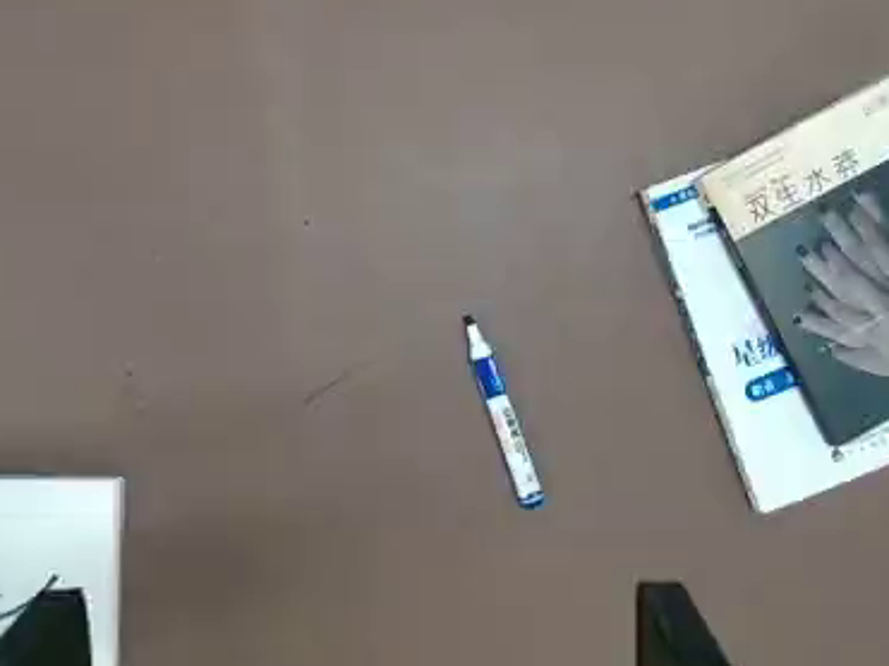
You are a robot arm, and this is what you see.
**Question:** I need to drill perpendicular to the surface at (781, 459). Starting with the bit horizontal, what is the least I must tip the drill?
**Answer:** 88 deg.

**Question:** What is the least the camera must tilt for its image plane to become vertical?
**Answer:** 84 deg.

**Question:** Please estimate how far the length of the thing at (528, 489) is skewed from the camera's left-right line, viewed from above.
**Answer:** 71 deg.

